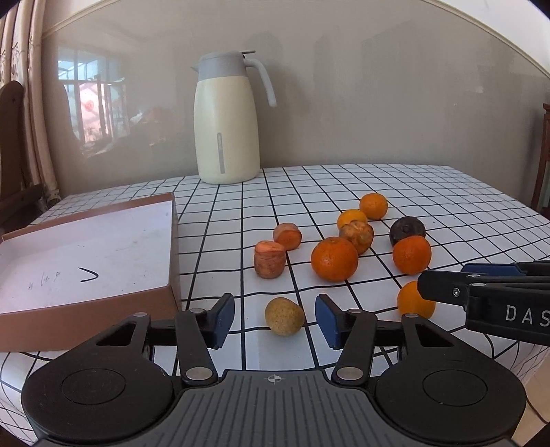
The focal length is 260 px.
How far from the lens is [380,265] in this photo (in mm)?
243

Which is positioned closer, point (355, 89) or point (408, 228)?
point (408, 228)

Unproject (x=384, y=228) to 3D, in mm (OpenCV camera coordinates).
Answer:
(144, -12, 314)

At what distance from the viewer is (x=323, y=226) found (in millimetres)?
322

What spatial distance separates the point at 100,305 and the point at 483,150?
1048 mm

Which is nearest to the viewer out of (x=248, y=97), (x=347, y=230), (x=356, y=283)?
(x=356, y=283)

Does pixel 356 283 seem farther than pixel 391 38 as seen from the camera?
No

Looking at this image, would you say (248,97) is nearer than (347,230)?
No

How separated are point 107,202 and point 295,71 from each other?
0.53 meters

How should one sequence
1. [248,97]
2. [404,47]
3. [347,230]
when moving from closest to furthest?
[347,230] → [248,97] → [404,47]

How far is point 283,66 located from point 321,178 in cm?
29.7

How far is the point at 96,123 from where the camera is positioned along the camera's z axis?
51.5cm

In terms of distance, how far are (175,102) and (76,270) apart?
1.528 ft

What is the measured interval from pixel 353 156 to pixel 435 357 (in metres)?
0.64

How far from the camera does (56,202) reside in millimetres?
557

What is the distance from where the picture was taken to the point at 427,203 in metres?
0.38

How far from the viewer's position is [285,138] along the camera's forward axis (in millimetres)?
596

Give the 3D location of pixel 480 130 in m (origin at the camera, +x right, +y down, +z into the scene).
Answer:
(0.700, -0.366, 0.607)

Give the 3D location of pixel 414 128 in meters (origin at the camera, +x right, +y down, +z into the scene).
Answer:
(0.398, -0.309, 0.604)

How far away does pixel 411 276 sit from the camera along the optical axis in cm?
22.2

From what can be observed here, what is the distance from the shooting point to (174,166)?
0.60 metres

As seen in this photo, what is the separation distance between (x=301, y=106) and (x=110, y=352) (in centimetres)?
62.5

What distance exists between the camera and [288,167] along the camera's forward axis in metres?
0.59
